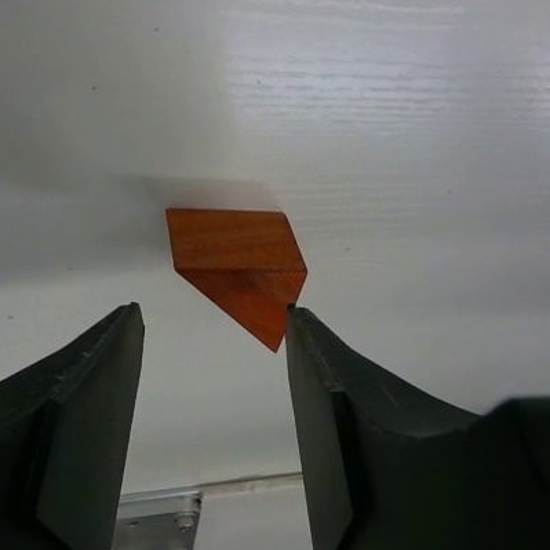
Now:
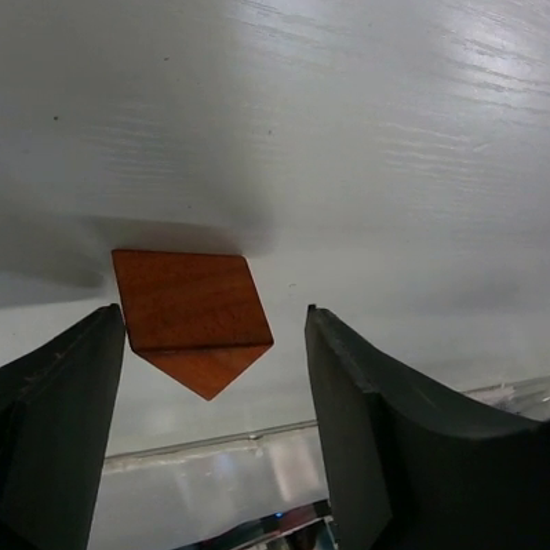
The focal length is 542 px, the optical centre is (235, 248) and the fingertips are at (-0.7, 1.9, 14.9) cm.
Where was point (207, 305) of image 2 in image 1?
[245, 243]
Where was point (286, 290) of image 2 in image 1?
[341, 254]
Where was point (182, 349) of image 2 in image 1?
[219, 272]
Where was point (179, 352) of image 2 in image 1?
[218, 275]
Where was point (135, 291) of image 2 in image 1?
[182, 233]
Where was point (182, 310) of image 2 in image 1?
[222, 246]
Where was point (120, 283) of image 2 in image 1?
[171, 230]
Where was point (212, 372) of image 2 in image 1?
[262, 309]
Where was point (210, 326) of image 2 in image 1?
[246, 257]
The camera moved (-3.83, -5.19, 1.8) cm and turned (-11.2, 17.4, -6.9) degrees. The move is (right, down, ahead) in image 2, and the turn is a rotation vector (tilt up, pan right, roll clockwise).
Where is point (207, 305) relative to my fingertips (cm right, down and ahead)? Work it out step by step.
In image 1: (245, 243)
Lens distortion: small
Corrected for the turn = (245, 243) rotated by (11.2, -17.4, 6.9) degrees = (82, 123)
Shift in y = 123 − 305 = -182 px
Pixels from centre = 123 − 248 = -125 px
Depth = (focal length × move down − pixels from centre × move ahead) ÷ shift = (542 × (-5.19) − (-125) × 1.8) ÷ (-182) = (-2812.98 − (-225)) ÷ (-182) = -2587.98 ÷ (-182) = 14.2 cm
Right of the camera = (x − centre x) × depth ÷ focal length = (207 − 235) × 14.2 ÷ 542 = -0.7 cm
Down from the camera = (y − centre y) × depth ÷ focal length = (305 − 248) × 14.2 ÷ 542 = 1.5 cm
Offset = (right, down, depth) − fingertips = (-0.7, 1.5, 14.2) − (-0.7, 1.9, 14.9) = (0.0, -0.4, -0.7) cm
Between the fingers? yes
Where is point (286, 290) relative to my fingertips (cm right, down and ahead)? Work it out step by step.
In image 1: (341, 254)
Lens distortion: small
Corrected for the turn = (341, 254) rotated by (11.2, -17.4, 6.9) degrees = (180, 150)
Shift in y = 150 − 290 = -140 px
Pixels from centre = 150 − 248 = -98 px
Depth = (focal length × move down − pixels from centre × move ahead) ÷ shift = (542 × (-5.19) − (-98) × 1.8) ÷ (-140) = (-2812.98 − (-176.4)) ÷ (-140) = -2636.58 ÷ (-140) = 18.8 cm
Right of the camera = (x − centre x) × depth ÷ focal length = (286 − 235) × 18.8 ÷ 542 = 1.8 cm
Down from the camera = (y − centre y) × depth ÷ focal length = (290 − 248) × 18.8 ÷ 542 = 1.5 cm
Offset = (right, down, depth) − fingertips = (1.8, 1.5, 18.8) − (-0.7, 1.9, 14.9) = (2.5, -0.4, 3.9) cm
Between the fingers? no
